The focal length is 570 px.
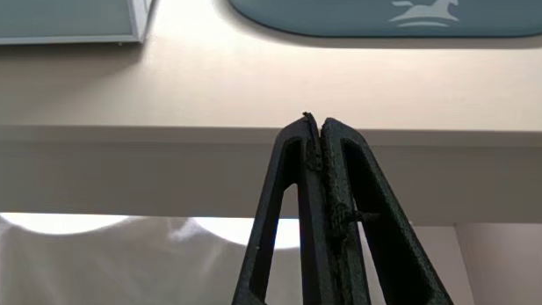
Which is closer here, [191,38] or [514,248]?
[191,38]

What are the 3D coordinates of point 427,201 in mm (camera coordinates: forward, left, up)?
(440, -120, -38)

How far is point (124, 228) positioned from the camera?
668 mm

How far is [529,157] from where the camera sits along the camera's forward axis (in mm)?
411

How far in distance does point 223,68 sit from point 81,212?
0.164 metres

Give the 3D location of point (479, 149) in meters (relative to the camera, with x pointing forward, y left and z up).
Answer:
(0.405, -0.148, 0.002)

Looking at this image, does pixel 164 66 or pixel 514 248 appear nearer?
pixel 164 66

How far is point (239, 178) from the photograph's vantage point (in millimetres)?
428

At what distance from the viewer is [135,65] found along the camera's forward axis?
45.5 centimetres

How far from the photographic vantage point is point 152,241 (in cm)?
67.1

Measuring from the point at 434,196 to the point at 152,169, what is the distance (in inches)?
8.45

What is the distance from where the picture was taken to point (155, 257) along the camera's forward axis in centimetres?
67.7

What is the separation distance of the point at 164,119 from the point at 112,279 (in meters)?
0.361

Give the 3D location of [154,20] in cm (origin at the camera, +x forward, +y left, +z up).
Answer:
(50.5, 10.3, 11.6)

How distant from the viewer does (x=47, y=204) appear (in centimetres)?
45.6

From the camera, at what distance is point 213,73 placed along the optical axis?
447 mm

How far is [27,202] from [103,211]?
0.197 feet

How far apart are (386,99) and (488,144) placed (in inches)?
3.08

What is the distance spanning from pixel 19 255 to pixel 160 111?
1.279 ft

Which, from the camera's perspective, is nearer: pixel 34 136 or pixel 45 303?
pixel 34 136

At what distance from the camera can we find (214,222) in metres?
0.650
